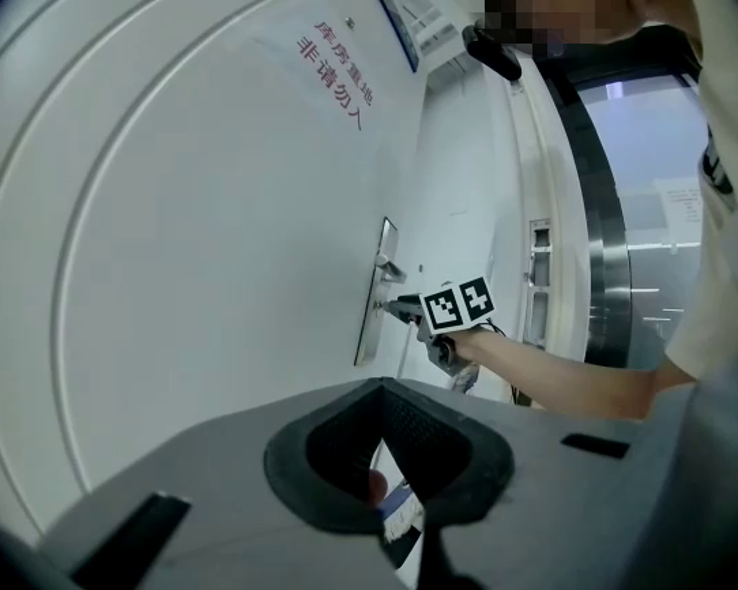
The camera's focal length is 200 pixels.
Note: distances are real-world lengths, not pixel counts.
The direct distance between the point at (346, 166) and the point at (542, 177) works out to thirty-nine centimetres.
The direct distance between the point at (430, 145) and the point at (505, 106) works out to seventy-one centimetres.
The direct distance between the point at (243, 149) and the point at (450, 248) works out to seventy-nine centimetres.
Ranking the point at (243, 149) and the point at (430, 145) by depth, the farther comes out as the point at (430, 145).
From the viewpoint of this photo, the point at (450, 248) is eighty centimetres away.
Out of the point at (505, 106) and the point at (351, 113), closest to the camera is the point at (351, 113).
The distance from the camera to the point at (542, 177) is twenty-nine centimetres.
